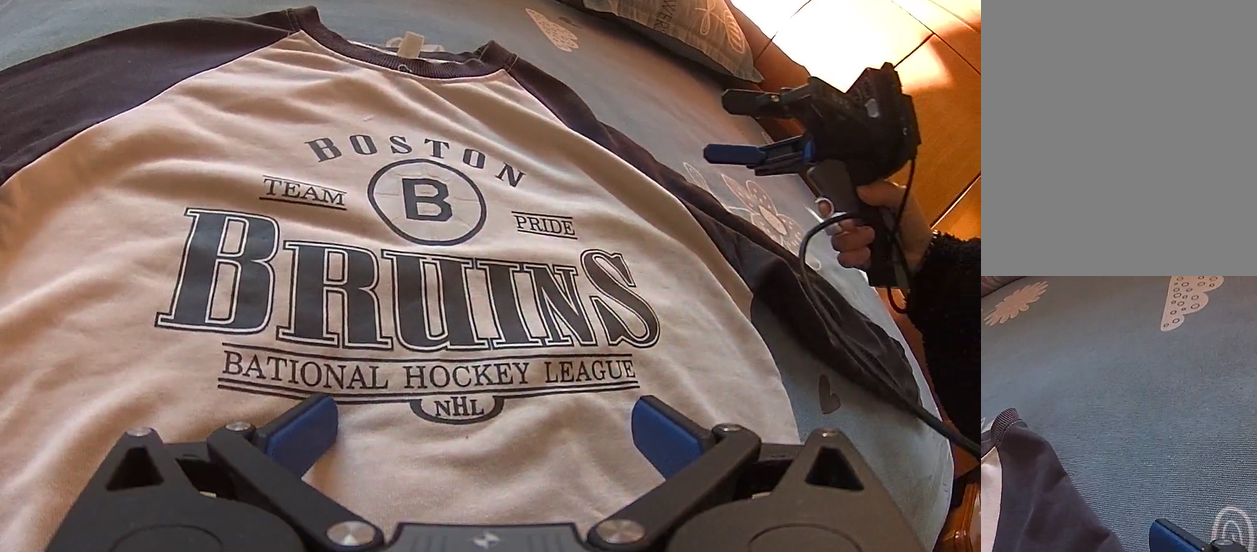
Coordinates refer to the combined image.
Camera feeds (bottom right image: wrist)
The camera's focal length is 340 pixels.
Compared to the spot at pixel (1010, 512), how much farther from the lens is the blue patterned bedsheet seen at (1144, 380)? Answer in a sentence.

Relative to the spot at pixel (1010, 512), the blue patterned bedsheet seen at (1144, 380) is further back by 56mm.

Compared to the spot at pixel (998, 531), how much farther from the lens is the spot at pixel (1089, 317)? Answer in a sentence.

Relative to the spot at pixel (998, 531), the spot at pixel (1089, 317) is further back by 205mm.

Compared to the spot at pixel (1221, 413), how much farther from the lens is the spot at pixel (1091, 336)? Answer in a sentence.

Relative to the spot at pixel (1221, 413), the spot at pixel (1091, 336) is further back by 161mm.

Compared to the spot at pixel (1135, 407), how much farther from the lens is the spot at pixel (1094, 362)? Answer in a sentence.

Relative to the spot at pixel (1135, 407), the spot at pixel (1094, 362) is further back by 75mm.

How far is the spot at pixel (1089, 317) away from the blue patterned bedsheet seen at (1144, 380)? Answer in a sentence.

Going straight from the spot at pixel (1089, 317) to the blue patterned bedsheet seen at (1144, 380) covers 181mm.

